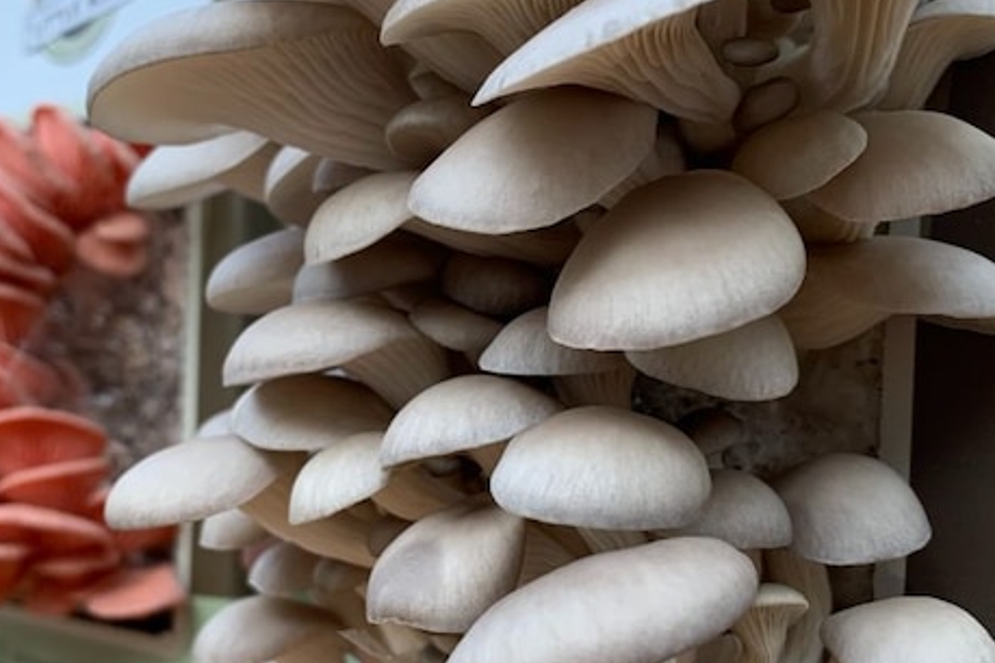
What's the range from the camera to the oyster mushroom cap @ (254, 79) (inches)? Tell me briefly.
The oyster mushroom cap @ (254, 79) lies at roughly 15.3 inches from the camera.
